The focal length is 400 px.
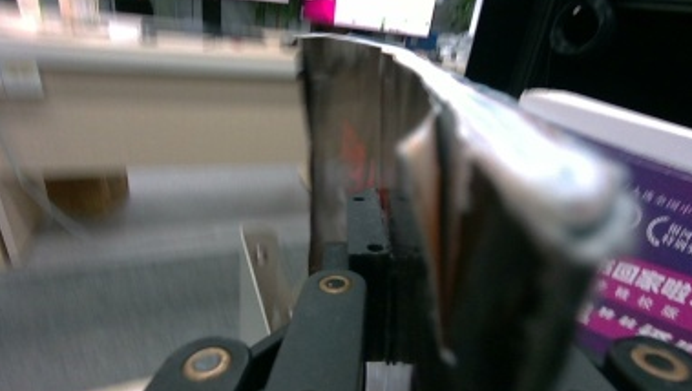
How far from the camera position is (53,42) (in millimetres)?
1112

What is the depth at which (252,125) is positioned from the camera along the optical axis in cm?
143.2

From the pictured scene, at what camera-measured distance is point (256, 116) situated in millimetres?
1422

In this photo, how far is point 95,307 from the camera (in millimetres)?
1278

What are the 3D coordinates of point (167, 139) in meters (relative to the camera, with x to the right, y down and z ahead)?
(-0.606, -0.189, 1.353)

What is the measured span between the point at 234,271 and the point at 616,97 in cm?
139.5

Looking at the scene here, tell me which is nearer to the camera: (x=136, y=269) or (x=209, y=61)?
(x=209, y=61)

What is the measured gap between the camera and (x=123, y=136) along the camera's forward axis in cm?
129.8

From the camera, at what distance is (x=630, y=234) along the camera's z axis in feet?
0.63

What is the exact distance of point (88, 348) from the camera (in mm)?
1152

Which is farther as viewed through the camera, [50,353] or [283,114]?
[283,114]

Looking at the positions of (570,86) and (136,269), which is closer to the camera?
(570,86)

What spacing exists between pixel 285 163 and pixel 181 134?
1.280 ft

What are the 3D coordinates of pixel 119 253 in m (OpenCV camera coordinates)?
(-0.859, 0.218, 1.520)

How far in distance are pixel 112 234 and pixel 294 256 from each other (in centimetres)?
73.9

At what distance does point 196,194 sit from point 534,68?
5.208 feet

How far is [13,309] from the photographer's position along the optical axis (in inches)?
48.37

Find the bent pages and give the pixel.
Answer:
[479, 238]
